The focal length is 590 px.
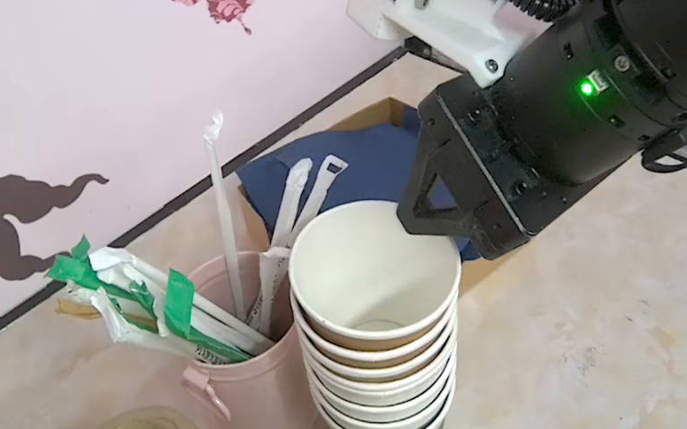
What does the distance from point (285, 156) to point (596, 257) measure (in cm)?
30.4

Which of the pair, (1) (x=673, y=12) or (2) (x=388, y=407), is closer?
(1) (x=673, y=12)

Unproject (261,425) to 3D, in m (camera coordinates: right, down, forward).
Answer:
(-0.060, 0.139, 0.425)

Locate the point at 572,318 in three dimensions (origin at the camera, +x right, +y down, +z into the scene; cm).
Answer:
(19.0, 8.1, 52.2)

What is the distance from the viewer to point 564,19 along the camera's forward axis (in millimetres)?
226

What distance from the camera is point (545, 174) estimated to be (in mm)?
245

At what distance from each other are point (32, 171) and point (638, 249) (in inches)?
23.13

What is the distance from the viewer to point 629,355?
49.5 centimetres

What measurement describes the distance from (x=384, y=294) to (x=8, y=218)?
1.450ft

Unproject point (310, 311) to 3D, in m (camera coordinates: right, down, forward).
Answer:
(-0.018, 0.046, 0.305)

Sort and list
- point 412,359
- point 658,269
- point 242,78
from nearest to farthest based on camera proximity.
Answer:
1. point 412,359
2. point 658,269
3. point 242,78

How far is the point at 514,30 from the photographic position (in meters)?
0.261

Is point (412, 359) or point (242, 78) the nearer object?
point (412, 359)

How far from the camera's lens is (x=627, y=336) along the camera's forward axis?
50.7 centimetres

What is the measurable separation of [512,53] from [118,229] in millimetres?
547

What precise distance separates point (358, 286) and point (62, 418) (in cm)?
32.2

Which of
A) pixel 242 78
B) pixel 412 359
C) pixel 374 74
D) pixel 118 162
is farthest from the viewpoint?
pixel 374 74

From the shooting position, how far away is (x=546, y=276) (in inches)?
21.87

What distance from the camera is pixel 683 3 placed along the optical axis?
188mm

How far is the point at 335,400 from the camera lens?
12.59 inches

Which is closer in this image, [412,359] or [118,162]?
[412,359]

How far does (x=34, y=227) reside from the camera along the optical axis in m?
0.602

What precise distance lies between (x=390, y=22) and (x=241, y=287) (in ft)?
0.769
